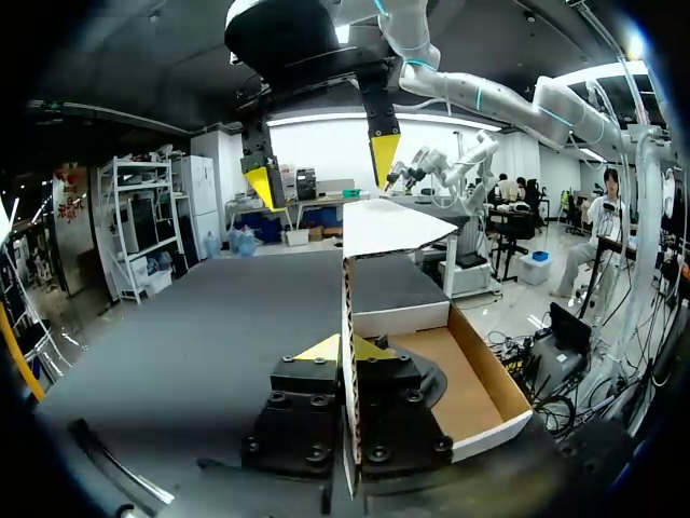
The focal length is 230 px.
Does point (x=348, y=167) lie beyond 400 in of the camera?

No.

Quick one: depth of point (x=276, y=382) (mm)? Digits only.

71

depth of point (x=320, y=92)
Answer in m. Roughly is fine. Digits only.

0.14

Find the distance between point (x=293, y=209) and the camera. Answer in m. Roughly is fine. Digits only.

4.50

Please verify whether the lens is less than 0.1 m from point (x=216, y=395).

No.

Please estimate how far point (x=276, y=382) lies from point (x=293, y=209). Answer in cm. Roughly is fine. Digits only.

464

